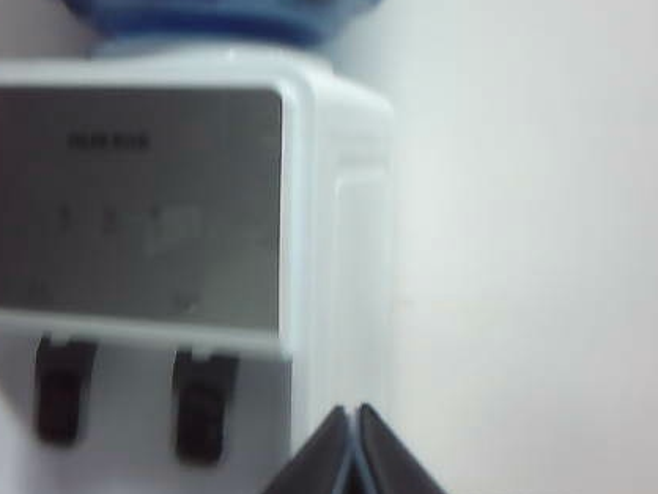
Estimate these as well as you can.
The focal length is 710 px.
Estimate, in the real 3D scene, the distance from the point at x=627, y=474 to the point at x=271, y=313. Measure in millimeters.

It comes to 409 millimeters.

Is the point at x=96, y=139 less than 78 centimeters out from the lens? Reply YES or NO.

YES

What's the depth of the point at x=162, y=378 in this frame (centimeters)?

About 49 centimeters.

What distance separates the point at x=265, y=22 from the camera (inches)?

It's roughly 20 inches from the lens.

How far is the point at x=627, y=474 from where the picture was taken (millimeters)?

643 millimeters.

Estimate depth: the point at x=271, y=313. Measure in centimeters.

It's roughly 42 centimeters from the lens.

